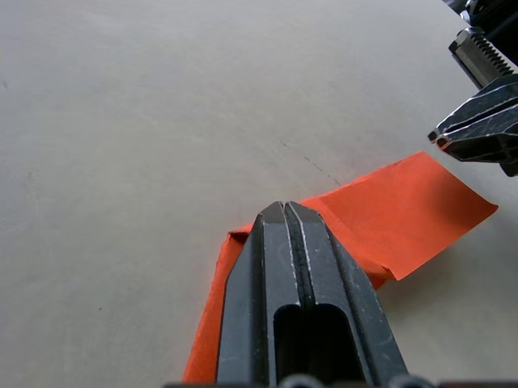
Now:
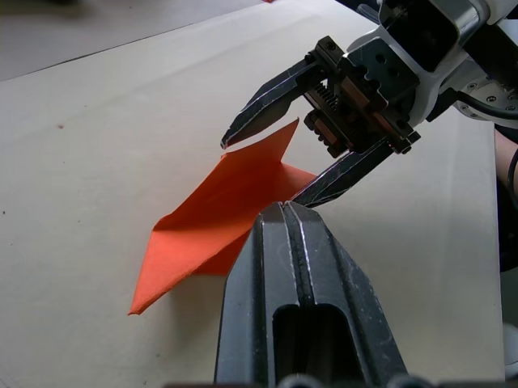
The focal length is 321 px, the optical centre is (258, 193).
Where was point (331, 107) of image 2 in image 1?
out of view
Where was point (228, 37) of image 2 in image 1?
out of view
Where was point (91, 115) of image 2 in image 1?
out of view
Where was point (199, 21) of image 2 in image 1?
out of view
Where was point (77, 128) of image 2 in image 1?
out of view
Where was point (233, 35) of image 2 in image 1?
out of view
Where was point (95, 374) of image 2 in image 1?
out of view
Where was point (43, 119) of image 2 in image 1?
out of view
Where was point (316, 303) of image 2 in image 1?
on the gripper
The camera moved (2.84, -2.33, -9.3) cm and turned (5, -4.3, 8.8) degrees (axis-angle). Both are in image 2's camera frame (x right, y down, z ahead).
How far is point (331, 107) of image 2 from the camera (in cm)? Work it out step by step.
Match in image 1: out of view, so can't triangulate
Estimated depth ≈ 18.6 cm
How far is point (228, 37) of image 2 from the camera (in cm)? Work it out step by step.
Match in image 1: out of view, so can't triangulate
Estimated depth ≈ 38.4 cm
